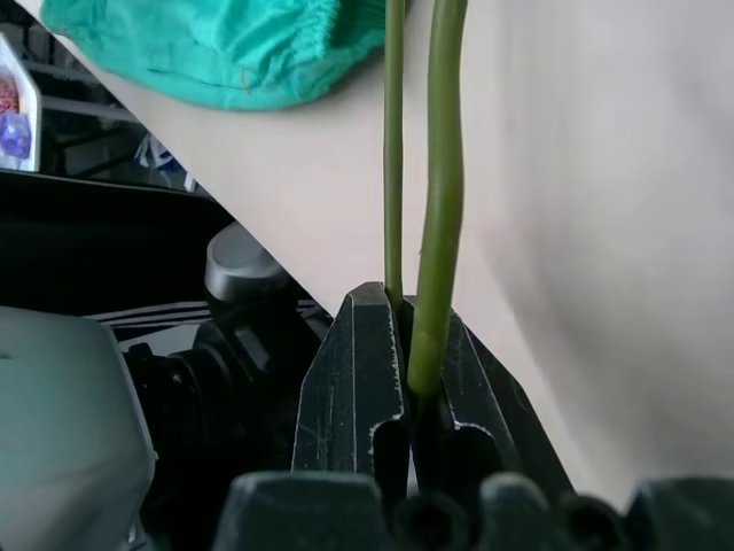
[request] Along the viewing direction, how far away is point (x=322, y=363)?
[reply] 2.7 in
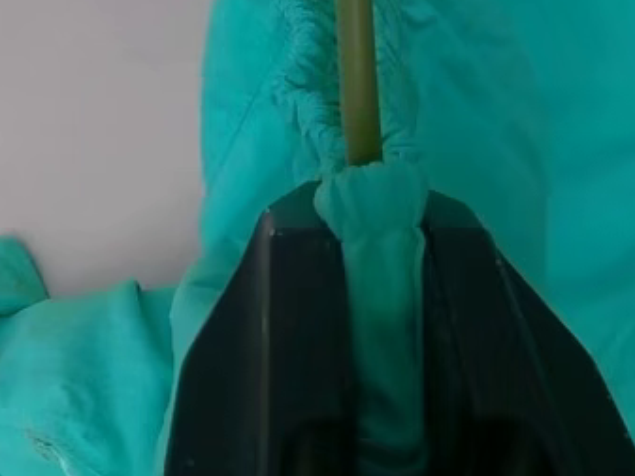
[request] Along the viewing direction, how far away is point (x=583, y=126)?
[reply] 9.2 in
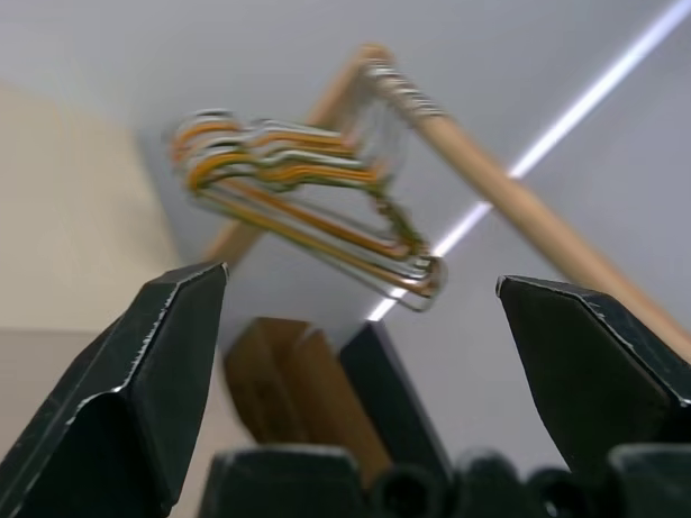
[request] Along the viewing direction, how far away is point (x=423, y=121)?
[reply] 14.1 in
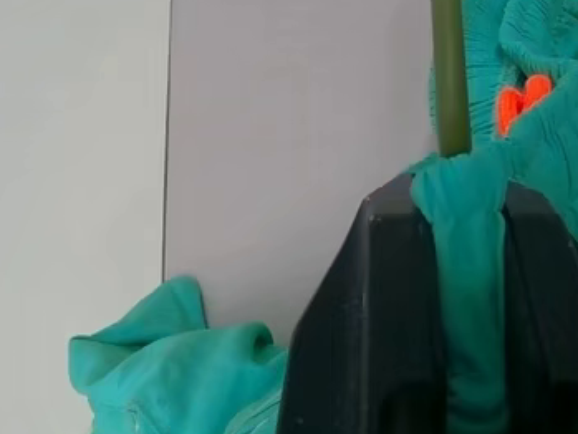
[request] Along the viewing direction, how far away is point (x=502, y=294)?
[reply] 2.7 in
